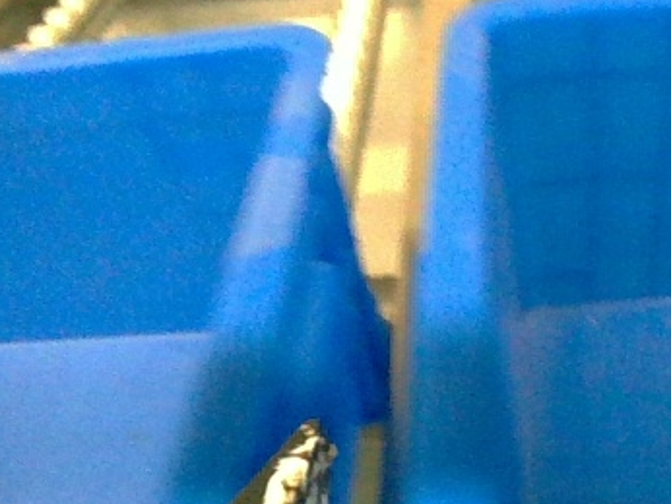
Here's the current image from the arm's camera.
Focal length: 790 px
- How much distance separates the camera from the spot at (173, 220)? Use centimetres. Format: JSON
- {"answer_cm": 35.2}
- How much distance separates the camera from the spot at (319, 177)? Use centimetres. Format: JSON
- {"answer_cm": 23.9}
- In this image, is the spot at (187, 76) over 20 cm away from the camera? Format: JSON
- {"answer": true}
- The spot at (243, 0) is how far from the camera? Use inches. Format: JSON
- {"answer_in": 37.5}
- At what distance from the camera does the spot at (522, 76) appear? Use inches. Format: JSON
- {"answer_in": 11.1}
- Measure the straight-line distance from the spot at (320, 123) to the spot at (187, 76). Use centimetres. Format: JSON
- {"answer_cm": 7.6}
